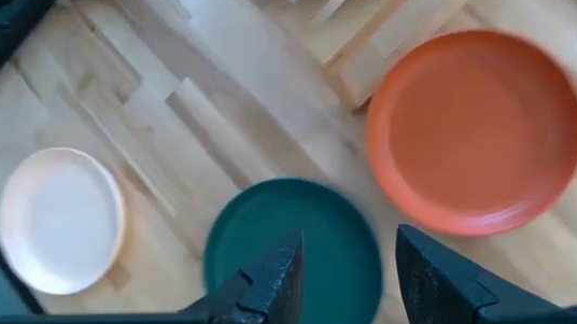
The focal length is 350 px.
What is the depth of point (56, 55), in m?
0.473
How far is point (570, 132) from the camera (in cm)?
31.9
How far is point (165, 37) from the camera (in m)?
0.438
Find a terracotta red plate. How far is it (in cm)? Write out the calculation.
Location: (476, 134)
Opposite edges: (475, 30), (475, 234)
Span in pixels = 234 - 30 = 204 px
True span ~ 19.5 cm
Distance = focal length * true span / span in pixels = 350 * 19.5 / 204 = 33.5 cm
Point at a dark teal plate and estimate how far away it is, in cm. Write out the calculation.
Location: (286, 203)
Opposite edges: (228, 203), (369, 323)
Span in pixels = sqrt((369 - 228)**2 + (323 - 203)**2) = 185 px
True span ~ 19.5 cm
Distance = focal length * true span / span in pixels = 350 * 19.5 / 185 = 36.9 cm
